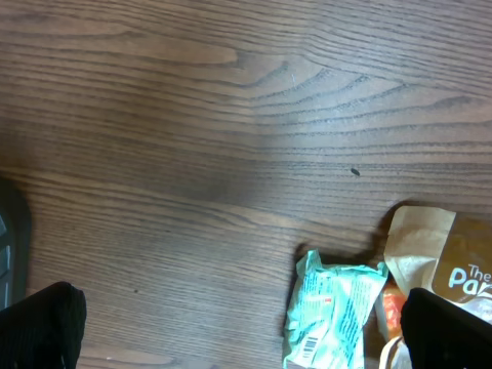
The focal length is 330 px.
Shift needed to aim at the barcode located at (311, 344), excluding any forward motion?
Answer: right by 6.2 centimeters, down by 17.7 centimeters
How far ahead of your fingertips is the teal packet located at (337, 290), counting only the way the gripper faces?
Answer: 13.1 centimeters
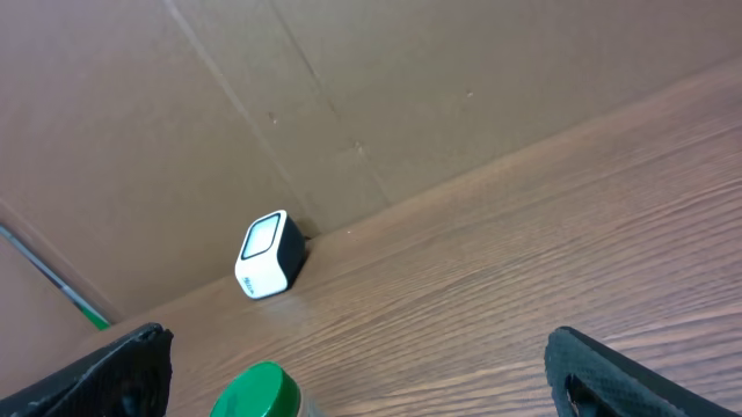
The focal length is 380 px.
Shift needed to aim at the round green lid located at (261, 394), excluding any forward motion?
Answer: left by 7.8 centimeters, down by 16.6 centimeters
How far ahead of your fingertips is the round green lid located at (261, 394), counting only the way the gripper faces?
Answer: 11.9 centimeters
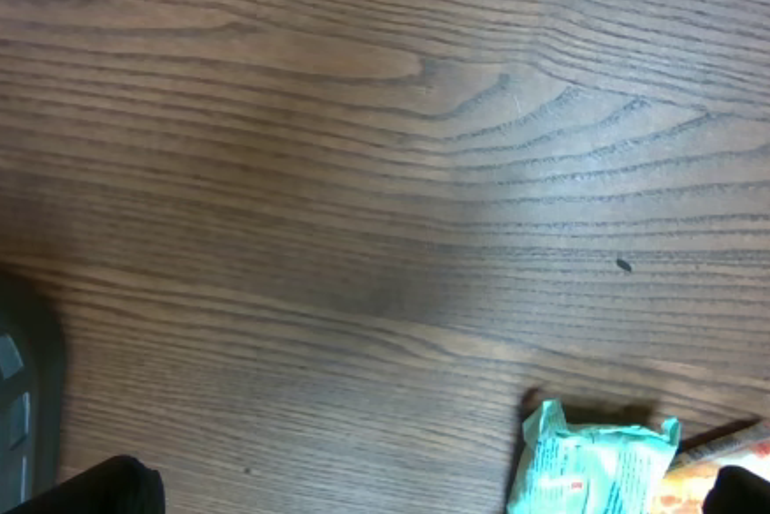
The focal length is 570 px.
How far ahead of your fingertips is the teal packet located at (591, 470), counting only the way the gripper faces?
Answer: 13.4 centimeters
